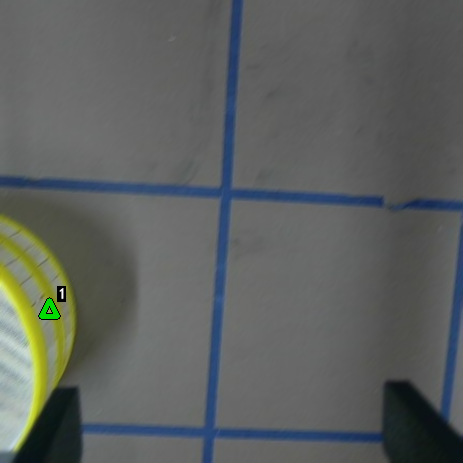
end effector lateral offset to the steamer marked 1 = 12.6 cm to the left
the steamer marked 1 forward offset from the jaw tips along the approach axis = 23.6 cm
